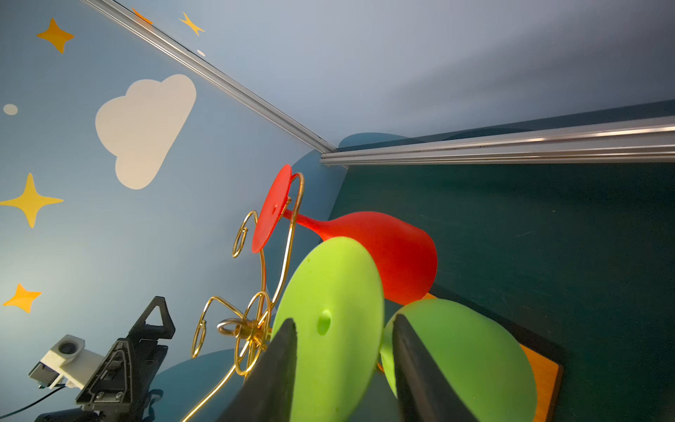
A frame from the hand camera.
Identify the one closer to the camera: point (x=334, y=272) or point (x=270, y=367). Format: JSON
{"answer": "point (x=270, y=367)"}
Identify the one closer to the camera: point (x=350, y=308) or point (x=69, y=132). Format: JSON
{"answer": "point (x=350, y=308)"}
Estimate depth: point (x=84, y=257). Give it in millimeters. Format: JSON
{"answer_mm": 604}
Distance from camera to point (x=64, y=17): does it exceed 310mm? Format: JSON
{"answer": true}
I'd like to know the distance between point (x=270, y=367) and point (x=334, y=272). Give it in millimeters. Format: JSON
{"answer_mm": 53}
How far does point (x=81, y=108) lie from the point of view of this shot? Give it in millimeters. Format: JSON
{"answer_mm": 574}
